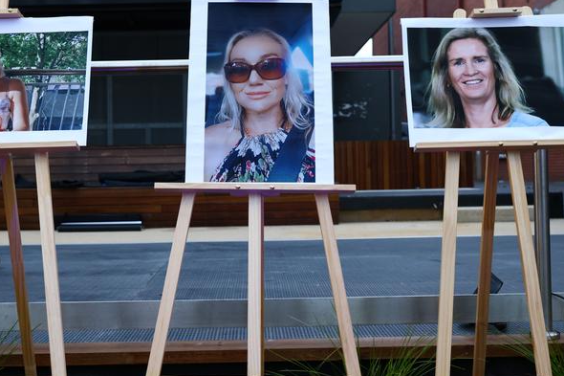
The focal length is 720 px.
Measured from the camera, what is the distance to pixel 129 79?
453 inches

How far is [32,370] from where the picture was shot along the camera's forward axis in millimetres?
2138

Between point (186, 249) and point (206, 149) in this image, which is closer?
point (206, 149)

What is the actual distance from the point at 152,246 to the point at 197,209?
2102mm

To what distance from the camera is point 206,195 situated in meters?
8.04

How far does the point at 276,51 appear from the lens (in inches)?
87.4

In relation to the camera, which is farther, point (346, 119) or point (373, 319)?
point (346, 119)

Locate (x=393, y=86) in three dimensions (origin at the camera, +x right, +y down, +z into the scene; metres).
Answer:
(1.99, -1.81, 13.02)

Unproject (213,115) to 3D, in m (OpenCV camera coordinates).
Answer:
(-0.21, -0.22, 2.18)

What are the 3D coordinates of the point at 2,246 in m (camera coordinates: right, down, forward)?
(-2.42, 0.51, 6.15)

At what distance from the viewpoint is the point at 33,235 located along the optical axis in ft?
24.1

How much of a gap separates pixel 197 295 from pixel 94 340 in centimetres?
89

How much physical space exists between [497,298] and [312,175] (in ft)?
2.70

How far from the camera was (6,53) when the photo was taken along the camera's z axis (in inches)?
85.3

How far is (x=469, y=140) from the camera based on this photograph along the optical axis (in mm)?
2097

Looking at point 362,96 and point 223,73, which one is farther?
point 362,96

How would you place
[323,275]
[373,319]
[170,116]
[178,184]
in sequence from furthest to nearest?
[170,116]
[323,275]
[373,319]
[178,184]

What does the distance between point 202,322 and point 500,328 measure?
1086 mm

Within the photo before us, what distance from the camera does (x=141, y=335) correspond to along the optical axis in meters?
2.69

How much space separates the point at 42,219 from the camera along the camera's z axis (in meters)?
1.99

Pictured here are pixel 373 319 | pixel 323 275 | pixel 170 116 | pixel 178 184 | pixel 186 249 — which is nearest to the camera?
pixel 178 184

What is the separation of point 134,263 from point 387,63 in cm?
291

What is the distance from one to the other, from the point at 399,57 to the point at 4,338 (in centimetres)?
156
